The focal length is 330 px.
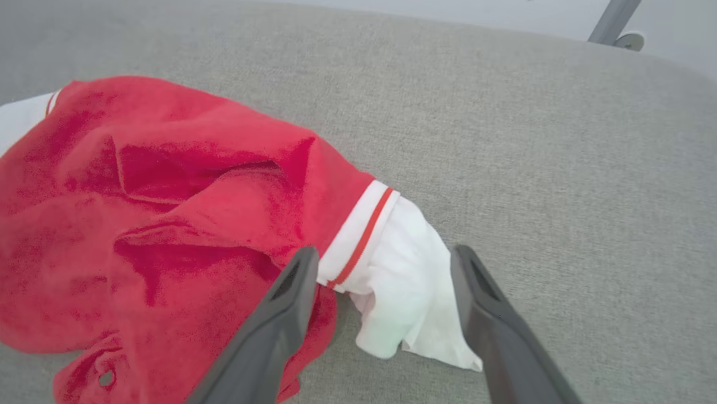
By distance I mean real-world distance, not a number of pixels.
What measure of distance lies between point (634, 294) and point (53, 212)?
36.0 centimetres

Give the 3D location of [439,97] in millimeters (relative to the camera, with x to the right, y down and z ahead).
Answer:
(69, -89, 275)

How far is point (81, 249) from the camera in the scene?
19.5 centimetres

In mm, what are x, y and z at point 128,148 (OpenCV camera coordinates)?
(-112, -26, 163)

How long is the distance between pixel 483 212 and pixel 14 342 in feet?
0.996

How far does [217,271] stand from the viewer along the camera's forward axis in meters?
0.153

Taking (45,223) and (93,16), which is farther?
(93,16)

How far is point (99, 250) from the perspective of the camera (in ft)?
0.632

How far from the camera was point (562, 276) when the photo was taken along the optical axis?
0.678 ft

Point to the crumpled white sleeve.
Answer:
[403, 285]

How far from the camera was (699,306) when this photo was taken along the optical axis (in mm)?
198

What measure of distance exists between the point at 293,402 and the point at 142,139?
0.161 metres

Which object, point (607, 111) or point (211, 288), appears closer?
point (211, 288)

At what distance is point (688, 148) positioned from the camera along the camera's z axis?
0.258m

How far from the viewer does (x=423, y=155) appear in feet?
0.810

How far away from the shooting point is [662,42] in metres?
0.481

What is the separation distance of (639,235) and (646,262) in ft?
0.064

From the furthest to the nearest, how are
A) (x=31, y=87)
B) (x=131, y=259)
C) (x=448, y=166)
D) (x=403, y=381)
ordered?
(x=31, y=87), (x=448, y=166), (x=403, y=381), (x=131, y=259)
